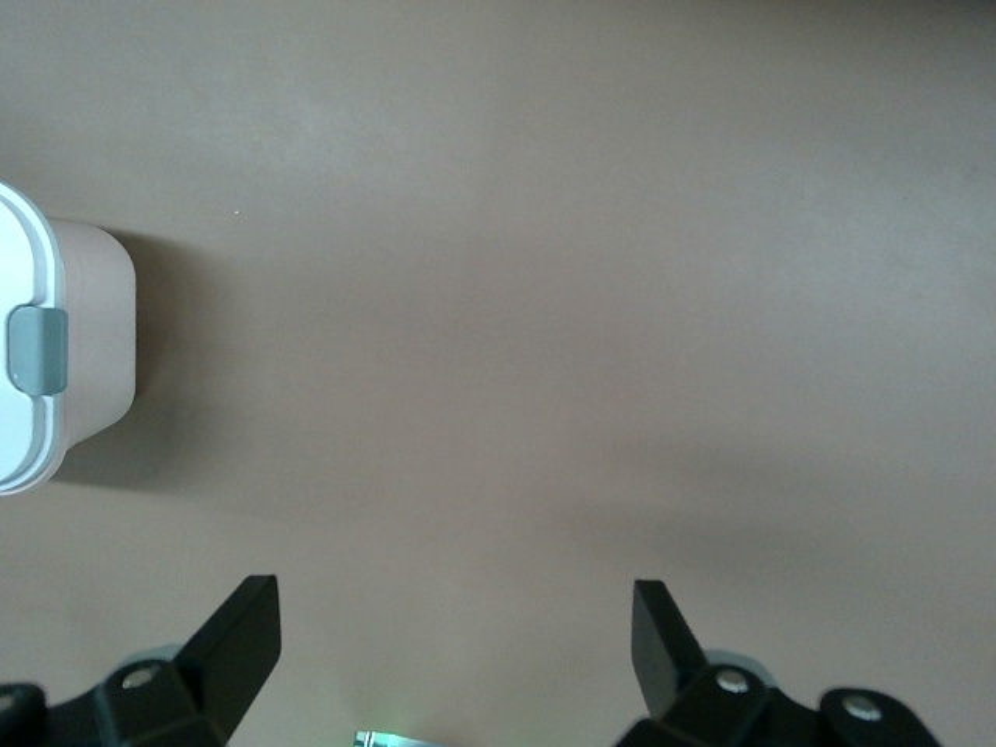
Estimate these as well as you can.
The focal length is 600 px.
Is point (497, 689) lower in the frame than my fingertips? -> Yes.
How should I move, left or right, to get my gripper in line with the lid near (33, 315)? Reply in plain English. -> I'm going with left.
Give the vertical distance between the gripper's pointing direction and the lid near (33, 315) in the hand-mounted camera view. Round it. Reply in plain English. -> It's 7 cm up.
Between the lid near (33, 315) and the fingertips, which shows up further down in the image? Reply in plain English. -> In the image, the fingertips appear further down.
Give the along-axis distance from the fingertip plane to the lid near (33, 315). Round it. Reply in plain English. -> Roughly 28 cm ahead of the tips.
